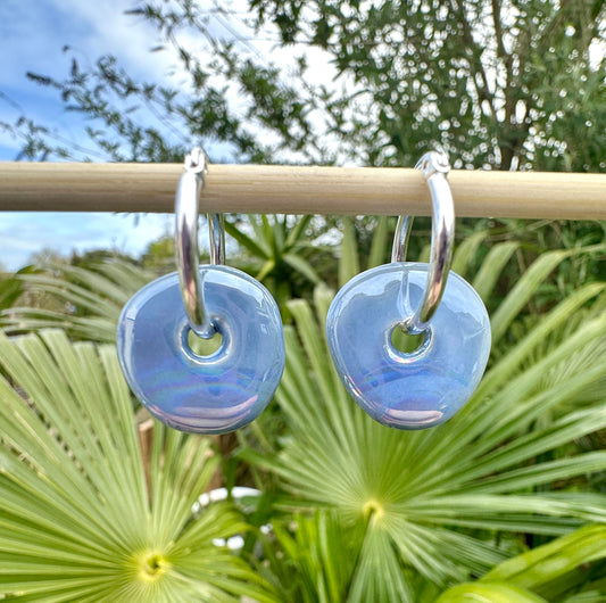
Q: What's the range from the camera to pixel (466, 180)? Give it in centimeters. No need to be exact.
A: around 11 centimeters
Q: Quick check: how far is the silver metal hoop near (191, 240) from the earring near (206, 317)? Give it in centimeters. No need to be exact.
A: around 1 centimeter
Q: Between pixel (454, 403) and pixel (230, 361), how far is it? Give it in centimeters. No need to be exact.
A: around 3 centimeters
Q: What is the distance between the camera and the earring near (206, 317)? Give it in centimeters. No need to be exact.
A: around 10 centimeters
